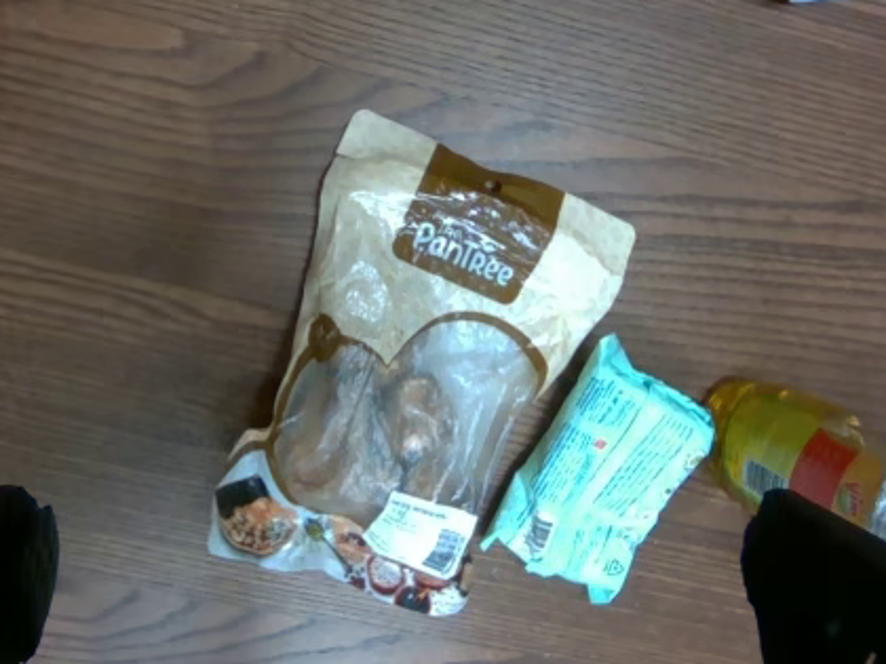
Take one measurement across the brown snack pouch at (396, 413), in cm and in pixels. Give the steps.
Real size ≈ 21.3 cm
Opposite edges: (330, 574), (496, 173)
Size in the image = √((496 - 330)² + (574 - 173)²) = 434 px
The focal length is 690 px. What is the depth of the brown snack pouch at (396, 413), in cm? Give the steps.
Distance = focal length · real size / size in the image = 690 · 21.3 / 434 = 33.9 cm
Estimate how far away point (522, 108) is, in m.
0.347
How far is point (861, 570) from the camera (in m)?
0.072
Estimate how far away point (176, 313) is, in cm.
34.5
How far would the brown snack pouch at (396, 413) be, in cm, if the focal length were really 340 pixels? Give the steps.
Distance = focal length · real size / size in the image = 340 · 21.3 / 434 = 16.7 cm
